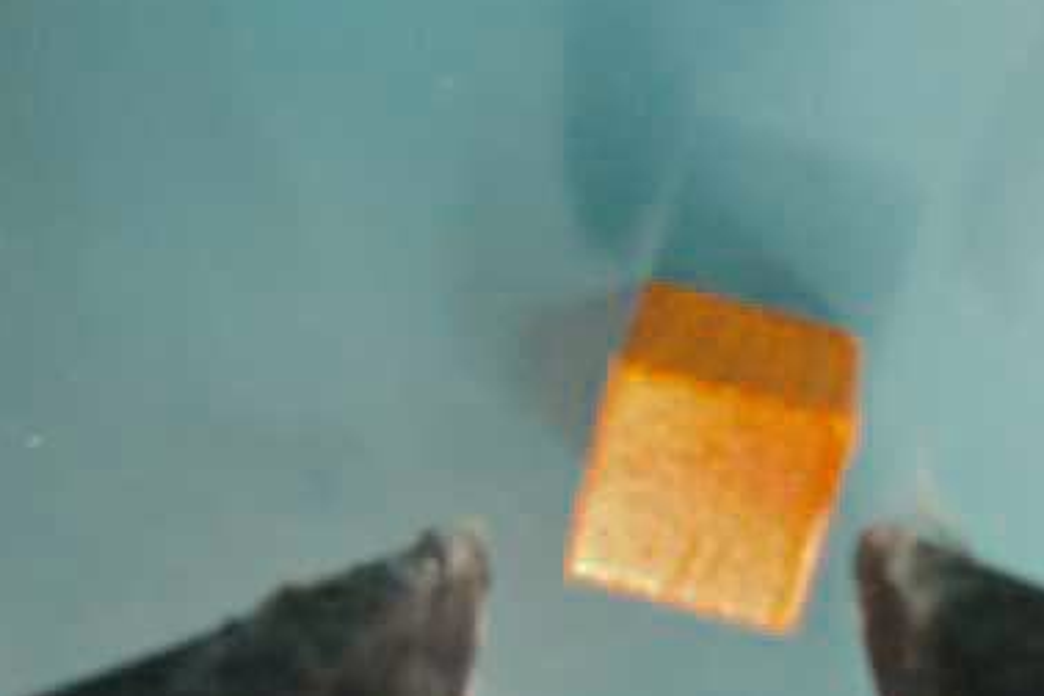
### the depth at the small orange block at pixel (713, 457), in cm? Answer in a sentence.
Relative to the camera, the small orange block at pixel (713, 457) sits at a depth of 18.0 cm.

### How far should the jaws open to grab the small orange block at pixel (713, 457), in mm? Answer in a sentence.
The width of the small orange block at pixel (713, 457) is 25 mm.

